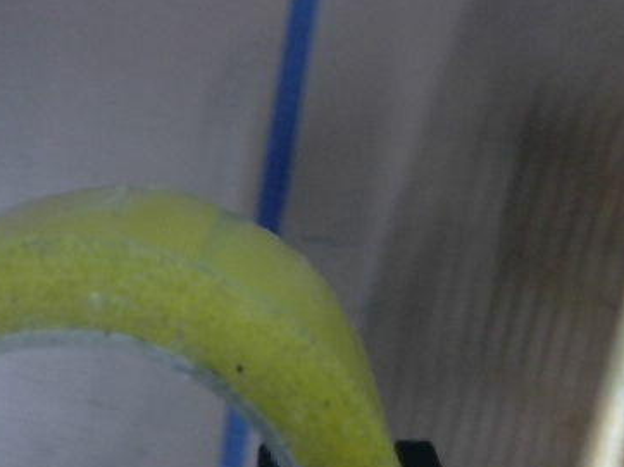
1. Can you tell how far the point at (287, 317) is from the camera? Give it in centimetres. Number only.
12.1
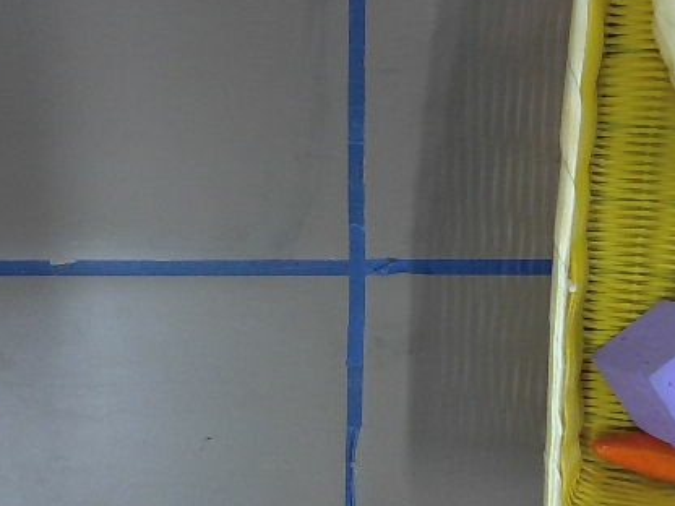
2. Can you tell how far the point at (417, 159) is from the camera? Give it in centimetres. Number only.
46.4
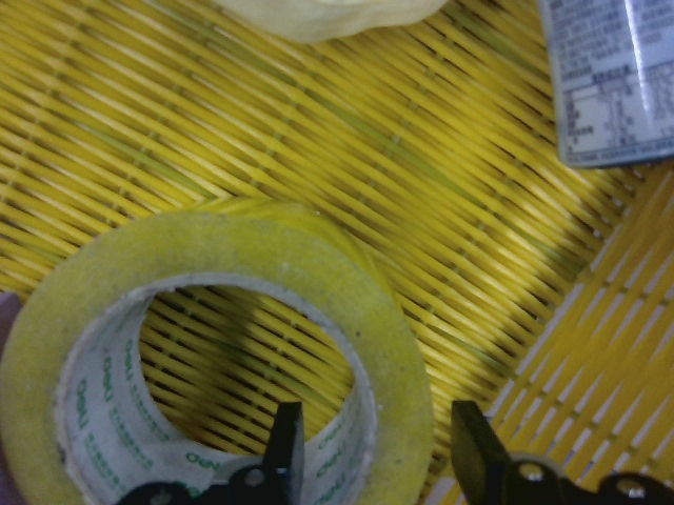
3. Can you tell how far the point at (211, 317) is from the camera? Give it in centimetres. Number only.
17.1
